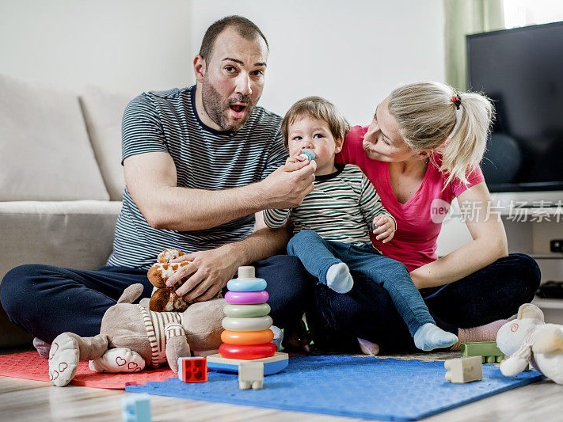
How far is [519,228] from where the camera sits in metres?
2.71

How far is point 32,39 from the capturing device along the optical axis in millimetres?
2943

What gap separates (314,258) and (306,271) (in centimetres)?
14

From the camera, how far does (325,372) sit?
1365 millimetres

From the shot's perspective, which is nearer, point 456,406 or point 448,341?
point 456,406

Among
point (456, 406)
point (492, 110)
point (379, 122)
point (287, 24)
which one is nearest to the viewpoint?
point (456, 406)

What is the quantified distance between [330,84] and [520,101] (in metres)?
1.10

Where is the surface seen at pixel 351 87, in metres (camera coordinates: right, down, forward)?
(0.37, -0.65, 3.37)

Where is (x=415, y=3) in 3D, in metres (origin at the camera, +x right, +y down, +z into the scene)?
(0.66, -1.02, 3.17)

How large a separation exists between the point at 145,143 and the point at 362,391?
2.83 feet

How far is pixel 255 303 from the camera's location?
52.7 inches

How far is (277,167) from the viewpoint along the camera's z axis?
1837mm

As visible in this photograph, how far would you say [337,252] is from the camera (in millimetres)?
1643

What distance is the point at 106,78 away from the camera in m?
3.33

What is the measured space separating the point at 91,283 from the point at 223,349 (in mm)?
450

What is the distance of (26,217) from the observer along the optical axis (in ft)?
6.27

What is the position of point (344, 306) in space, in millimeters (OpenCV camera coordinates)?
(155, 237, 1599)

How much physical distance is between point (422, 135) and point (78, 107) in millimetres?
1579

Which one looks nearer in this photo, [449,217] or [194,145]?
[194,145]

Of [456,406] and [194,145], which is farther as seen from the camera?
[194,145]

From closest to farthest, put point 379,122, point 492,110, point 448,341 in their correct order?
point 448,341 → point 379,122 → point 492,110

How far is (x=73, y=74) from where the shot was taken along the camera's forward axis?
313 cm

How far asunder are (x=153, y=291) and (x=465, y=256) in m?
0.79
